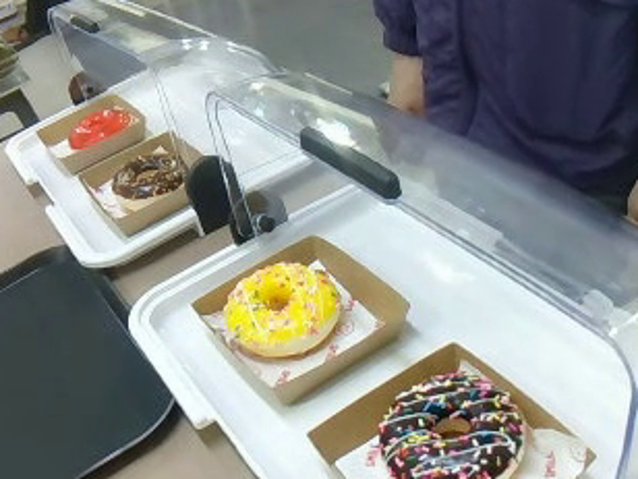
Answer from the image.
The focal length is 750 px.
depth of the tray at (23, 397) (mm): 623
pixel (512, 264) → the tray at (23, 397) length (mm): 467
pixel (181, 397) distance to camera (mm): 545
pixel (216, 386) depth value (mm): 568
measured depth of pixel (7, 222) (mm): 894
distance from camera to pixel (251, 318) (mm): 586
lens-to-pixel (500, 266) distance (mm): 362
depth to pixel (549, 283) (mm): 336
